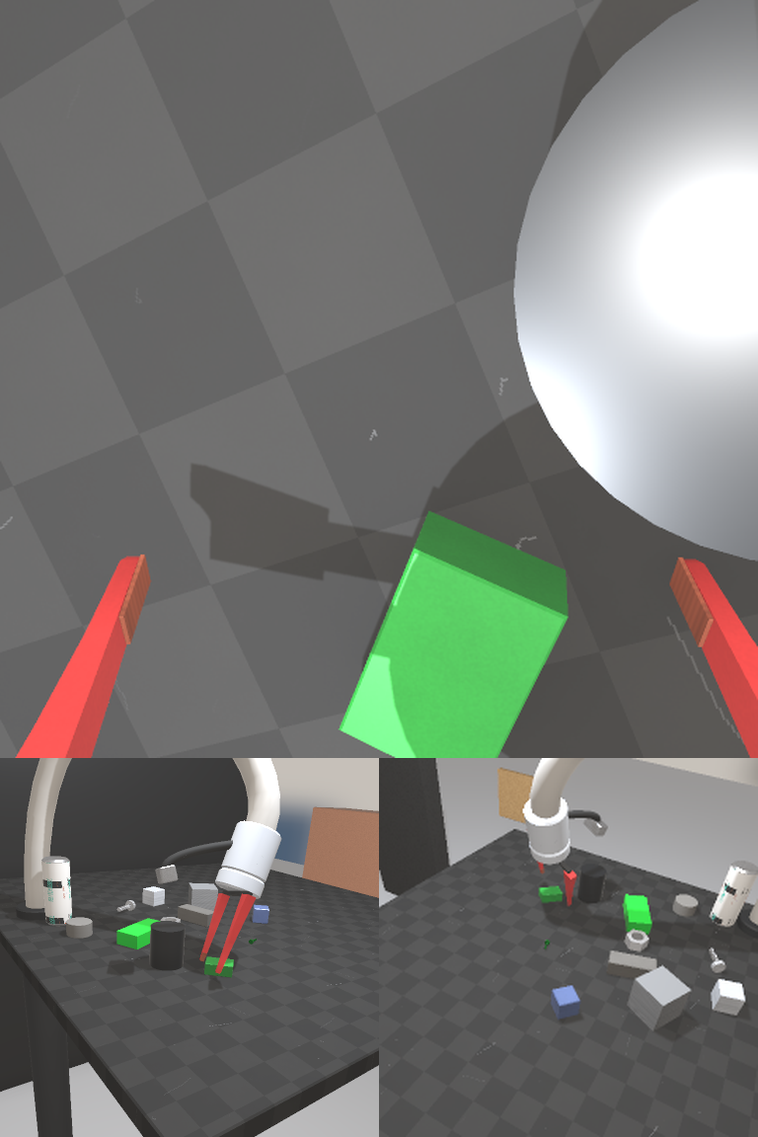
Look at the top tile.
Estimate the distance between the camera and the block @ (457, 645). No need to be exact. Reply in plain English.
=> Around 137mm.
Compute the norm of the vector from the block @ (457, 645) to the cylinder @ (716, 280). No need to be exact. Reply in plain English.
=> The distance is about 92mm.
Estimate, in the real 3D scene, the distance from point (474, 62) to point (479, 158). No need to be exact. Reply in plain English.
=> Close to 17mm.
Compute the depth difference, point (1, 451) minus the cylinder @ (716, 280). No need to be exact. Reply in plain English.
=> 106mm.
